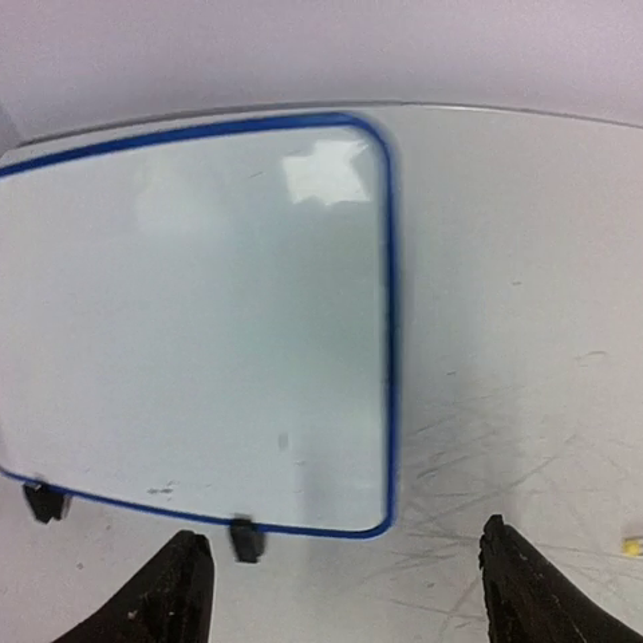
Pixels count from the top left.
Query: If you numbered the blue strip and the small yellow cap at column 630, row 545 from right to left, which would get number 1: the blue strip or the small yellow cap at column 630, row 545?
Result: the small yellow cap
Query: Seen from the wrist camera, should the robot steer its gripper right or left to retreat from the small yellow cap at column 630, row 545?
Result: left
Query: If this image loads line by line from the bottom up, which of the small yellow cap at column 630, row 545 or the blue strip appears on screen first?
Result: the small yellow cap
